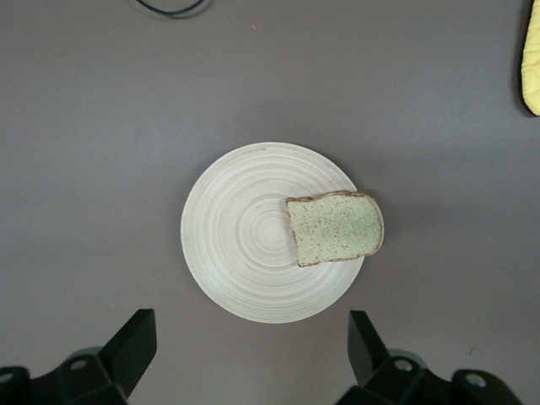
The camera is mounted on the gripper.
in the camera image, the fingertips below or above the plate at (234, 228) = below
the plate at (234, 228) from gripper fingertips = 15.7 inches
